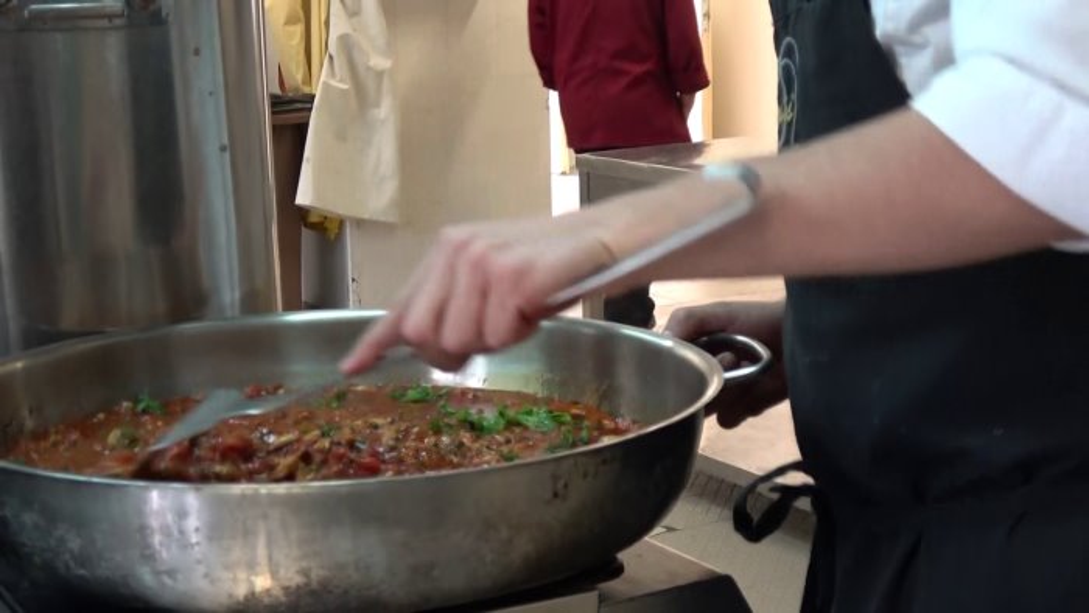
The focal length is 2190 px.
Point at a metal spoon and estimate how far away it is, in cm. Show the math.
Location: (576, 291)
Opposite edges: (137, 464), (753, 198)
Span in pixels = sqrt((753 - 137)^2 + (464 - 198)^2) = 671 px
Real span: about 41.0 cm
Distance = focal length * real span / span in pixels = 2190 * 41.0 / 671 = 133.8 cm
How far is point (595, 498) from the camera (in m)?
1.526
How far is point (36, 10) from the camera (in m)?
2.012
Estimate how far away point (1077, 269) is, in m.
1.486
